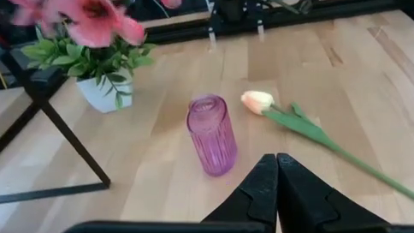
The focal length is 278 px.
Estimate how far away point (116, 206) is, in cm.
31.1
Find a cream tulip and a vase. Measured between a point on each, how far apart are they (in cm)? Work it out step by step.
Cream tulip: at (258, 99), depth ≈ 39.2 cm
Vase: at (212, 134), depth ≈ 28.6 cm
Gap across the image ≈ 6.9 cm
Depth gap = 39.2 - 28.6 = 10.6 cm
Straight-line distance = sqrt(gap across the image^2 + depth gap^2) = sqrt(6.9^2 + 10.6^2) = 12.6 cm
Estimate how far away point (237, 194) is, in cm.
7.2
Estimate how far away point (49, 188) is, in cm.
34.8
